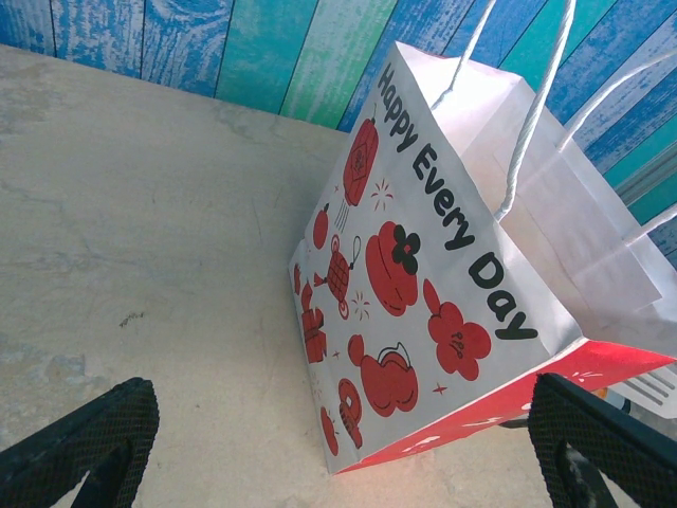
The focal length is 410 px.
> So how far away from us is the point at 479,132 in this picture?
344 mm
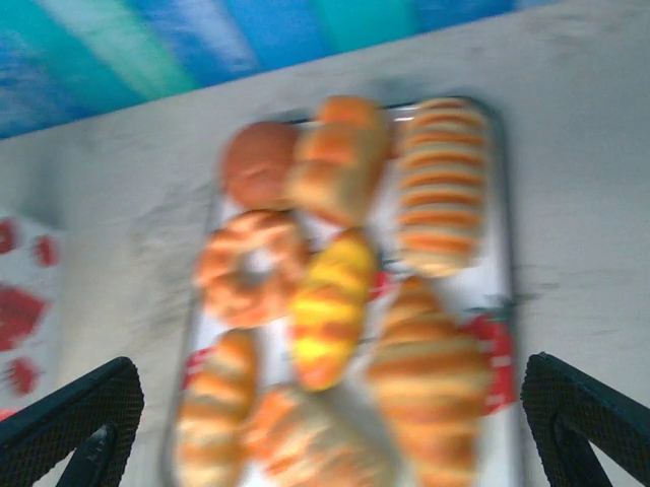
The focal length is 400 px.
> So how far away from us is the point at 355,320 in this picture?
296 mm
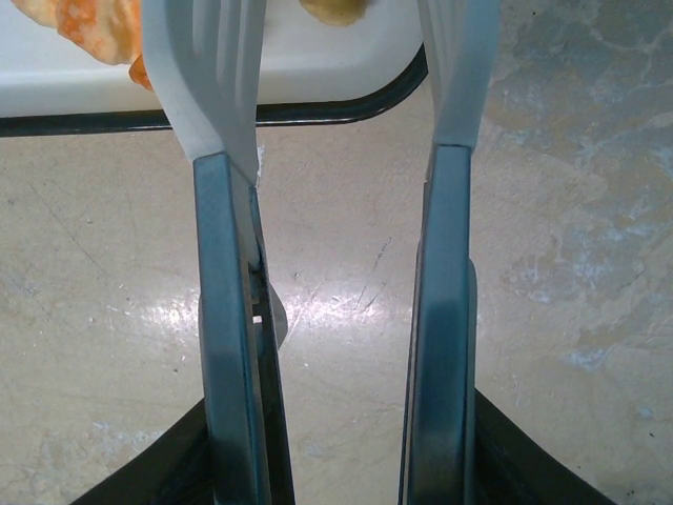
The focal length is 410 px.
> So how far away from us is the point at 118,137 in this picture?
200 mm
